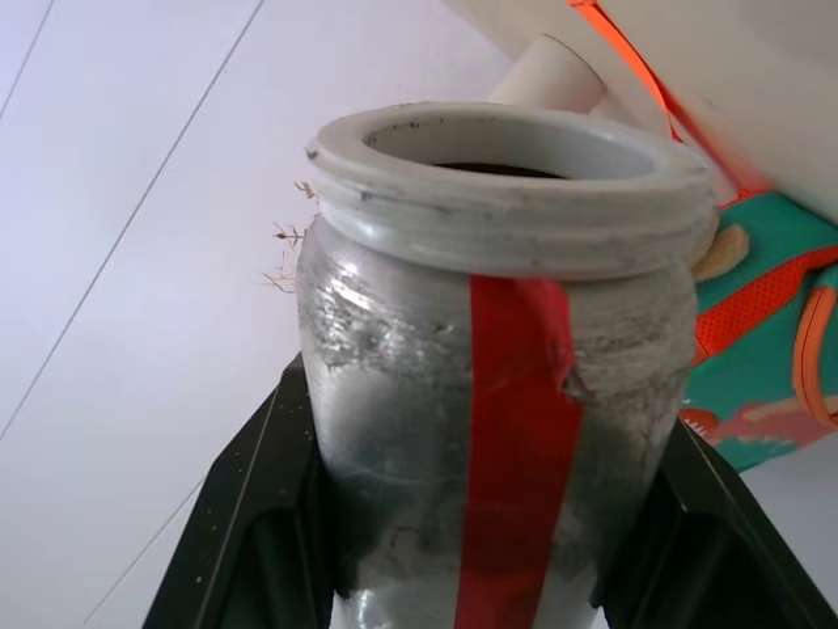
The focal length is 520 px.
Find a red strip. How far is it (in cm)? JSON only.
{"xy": [516, 465], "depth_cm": 5.7}
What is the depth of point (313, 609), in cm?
6.6
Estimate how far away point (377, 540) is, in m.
0.06
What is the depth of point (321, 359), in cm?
6.0
